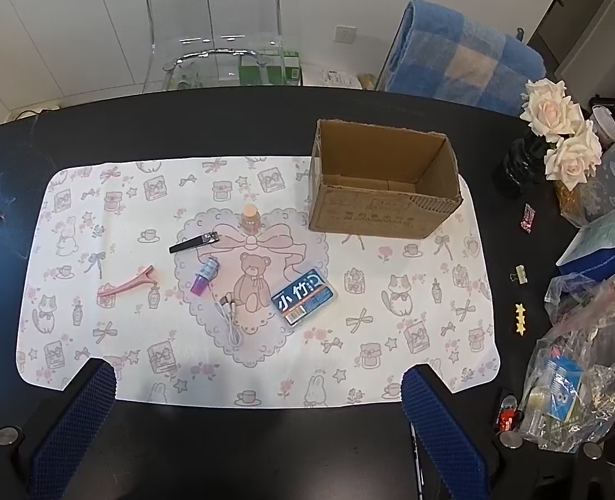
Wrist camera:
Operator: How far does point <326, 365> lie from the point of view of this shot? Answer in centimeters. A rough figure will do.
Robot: around 47 cm
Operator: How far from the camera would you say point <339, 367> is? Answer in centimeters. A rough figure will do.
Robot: around 47 cm
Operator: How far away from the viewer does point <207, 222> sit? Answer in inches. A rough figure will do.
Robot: around 21 in
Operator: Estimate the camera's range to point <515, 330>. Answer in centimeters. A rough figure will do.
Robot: around 50 cm
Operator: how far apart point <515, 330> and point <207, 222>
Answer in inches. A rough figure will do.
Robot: around 22 in
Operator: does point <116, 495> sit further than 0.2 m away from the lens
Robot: yes
